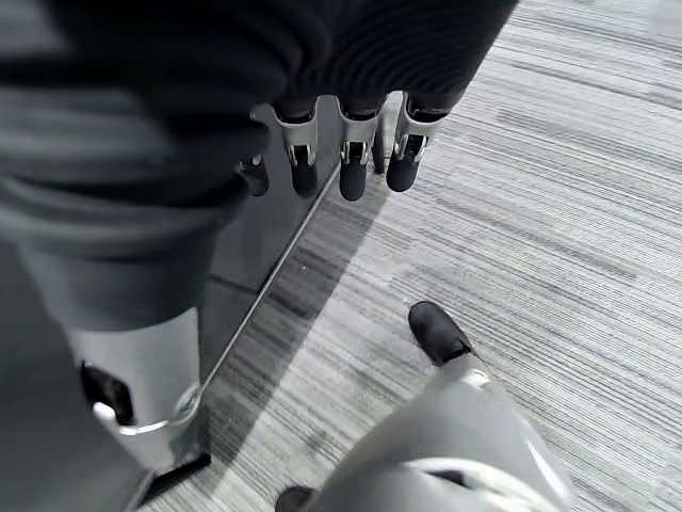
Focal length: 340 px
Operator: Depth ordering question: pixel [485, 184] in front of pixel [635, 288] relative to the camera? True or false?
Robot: false
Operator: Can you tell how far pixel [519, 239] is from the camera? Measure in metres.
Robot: approx. 0.559 meters
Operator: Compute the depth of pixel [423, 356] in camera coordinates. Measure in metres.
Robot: approx. 0.554 meters
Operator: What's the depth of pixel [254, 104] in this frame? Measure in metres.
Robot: approx. 0.059 meters
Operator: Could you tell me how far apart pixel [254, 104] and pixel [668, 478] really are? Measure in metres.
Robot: approx. 0.672 meters
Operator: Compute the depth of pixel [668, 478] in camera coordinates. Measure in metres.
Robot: approx. 0.433 meters
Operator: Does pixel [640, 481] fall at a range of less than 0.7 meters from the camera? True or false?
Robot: true
